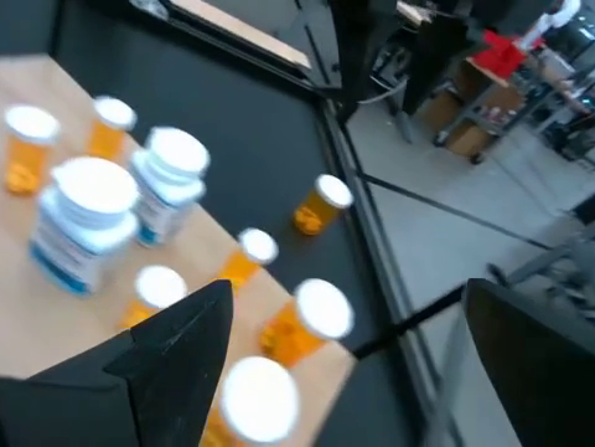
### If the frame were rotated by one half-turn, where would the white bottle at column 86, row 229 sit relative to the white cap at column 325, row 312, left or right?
right

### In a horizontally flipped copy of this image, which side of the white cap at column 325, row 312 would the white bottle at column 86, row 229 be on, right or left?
right

